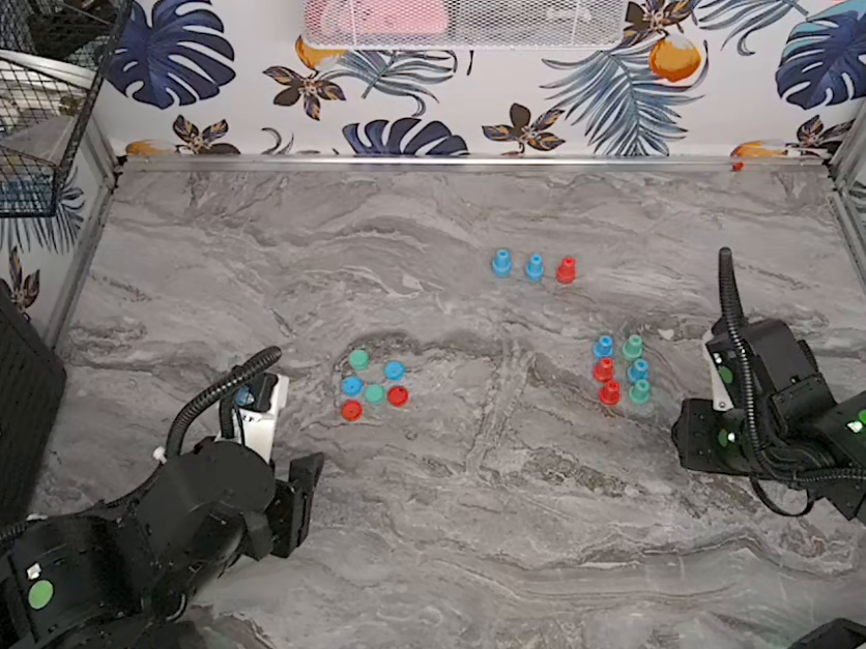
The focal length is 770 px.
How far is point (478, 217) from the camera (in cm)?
116.9
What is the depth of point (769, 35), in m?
1.09
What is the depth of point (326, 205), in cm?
120.2
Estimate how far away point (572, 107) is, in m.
1.21
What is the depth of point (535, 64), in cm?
113.5
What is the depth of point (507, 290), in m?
1.09
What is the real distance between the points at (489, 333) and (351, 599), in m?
0.38
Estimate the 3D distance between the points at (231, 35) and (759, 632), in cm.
99.4
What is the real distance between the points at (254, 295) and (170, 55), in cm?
37.7
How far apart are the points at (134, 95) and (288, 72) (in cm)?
24.6
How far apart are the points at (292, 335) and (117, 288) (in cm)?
27.1
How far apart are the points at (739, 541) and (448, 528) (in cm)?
32.8
